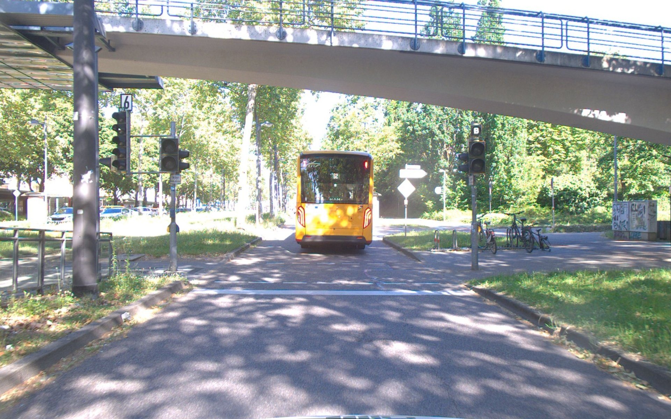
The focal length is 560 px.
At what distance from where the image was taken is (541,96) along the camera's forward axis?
15.9 m

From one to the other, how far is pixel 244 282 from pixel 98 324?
502 cm

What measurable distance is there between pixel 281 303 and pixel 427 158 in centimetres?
5007

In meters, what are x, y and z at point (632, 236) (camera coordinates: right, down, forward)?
(11.15, 1.09, 21.59)

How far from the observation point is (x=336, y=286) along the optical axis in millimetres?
11257

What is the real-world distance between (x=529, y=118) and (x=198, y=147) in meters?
64.4

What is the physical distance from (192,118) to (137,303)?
56619 millimetres

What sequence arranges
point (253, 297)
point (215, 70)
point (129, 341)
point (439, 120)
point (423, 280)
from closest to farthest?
point (129, 341) → point (253, 297) → point (423, 280) → point (215, 70) → point (439, 120)

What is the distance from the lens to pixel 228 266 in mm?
14613

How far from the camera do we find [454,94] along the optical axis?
15567 millimetres

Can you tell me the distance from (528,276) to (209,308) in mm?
6210

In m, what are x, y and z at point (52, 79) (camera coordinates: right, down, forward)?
(-8.46, -3.55, 16.52)

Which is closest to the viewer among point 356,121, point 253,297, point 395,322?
point 395,322

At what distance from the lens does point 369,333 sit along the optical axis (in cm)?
713

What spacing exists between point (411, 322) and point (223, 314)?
8.88 feet

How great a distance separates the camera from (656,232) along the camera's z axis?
20.5m

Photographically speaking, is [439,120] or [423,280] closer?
[423,280]

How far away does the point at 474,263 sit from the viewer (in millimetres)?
13883

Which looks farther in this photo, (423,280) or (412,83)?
(412,83)

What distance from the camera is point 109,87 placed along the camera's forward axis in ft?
60.7

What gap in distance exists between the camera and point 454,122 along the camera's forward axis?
57743mm

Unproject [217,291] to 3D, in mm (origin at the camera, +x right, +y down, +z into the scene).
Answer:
(-2282, 1497, 10413)

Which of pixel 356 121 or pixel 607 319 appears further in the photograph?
pixel 356 121
